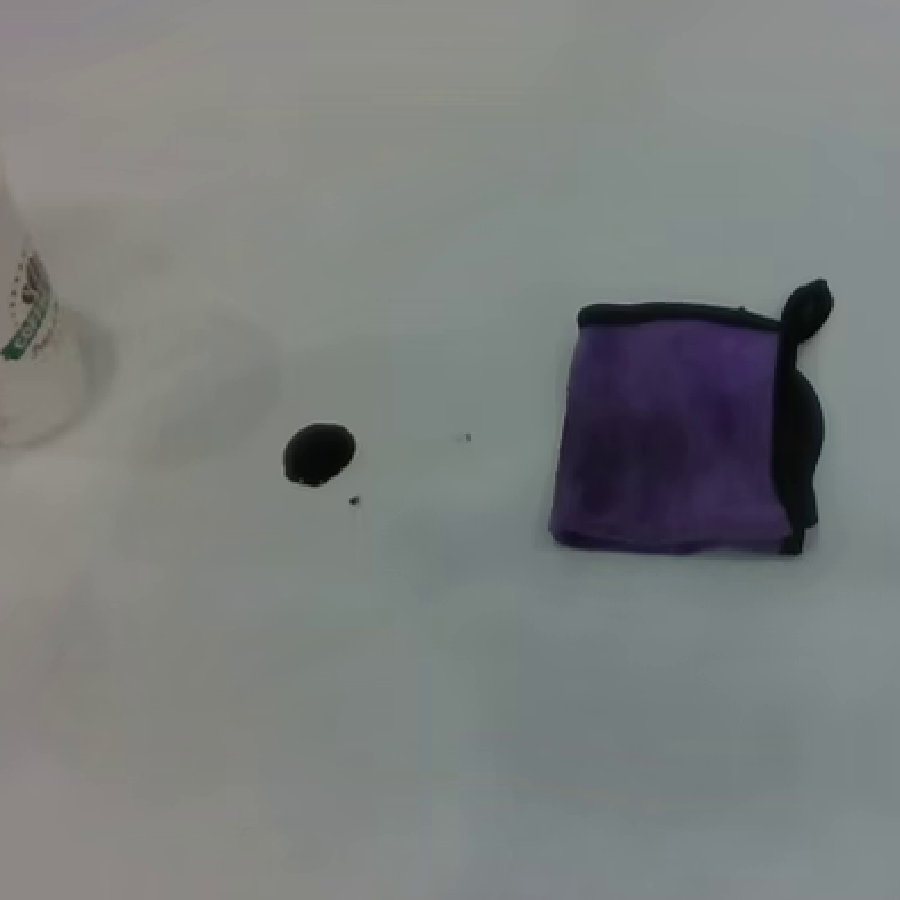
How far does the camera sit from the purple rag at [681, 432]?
~58.5 centimeters
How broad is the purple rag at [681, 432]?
~11.1 centimeters
